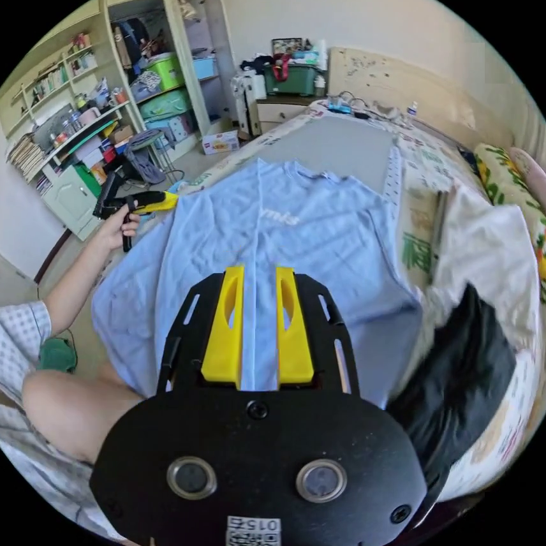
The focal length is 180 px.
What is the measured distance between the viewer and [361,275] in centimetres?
41.2

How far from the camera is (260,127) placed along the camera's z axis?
1.912 meters

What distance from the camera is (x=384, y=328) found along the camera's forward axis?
13.33 inches

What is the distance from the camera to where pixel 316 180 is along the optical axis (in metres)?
0.622

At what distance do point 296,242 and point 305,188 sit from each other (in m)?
0.260

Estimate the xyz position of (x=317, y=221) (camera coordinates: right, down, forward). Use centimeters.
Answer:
(13.0, -15.1, 50.5)

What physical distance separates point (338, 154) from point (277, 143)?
0.348m

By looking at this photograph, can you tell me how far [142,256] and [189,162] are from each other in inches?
92.36

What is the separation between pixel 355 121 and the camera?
1.131m

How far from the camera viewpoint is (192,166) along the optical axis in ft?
6.723

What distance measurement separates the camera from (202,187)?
26.28 inches

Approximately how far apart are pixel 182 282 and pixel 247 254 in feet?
0.616

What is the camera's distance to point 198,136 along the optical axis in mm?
2298

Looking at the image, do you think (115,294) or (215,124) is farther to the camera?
(215,124)

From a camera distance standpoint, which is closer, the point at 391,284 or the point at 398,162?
the point at 391,284

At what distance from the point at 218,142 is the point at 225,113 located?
1.155 metres

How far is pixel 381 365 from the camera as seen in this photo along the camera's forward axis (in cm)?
29.6

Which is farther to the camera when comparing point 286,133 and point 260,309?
point 286,133

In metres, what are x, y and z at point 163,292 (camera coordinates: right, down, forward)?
(-0.287, 0.051, 0.418)

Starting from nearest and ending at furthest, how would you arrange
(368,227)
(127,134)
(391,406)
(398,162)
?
(391,406), (368,227), (398,162), (127,134)

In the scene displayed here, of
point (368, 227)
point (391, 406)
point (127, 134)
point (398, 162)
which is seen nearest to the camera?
point (391, 406)

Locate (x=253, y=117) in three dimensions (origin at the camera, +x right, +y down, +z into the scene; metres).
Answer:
(-0.233, -2.111, 1.909)

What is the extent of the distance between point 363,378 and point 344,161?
0.868m
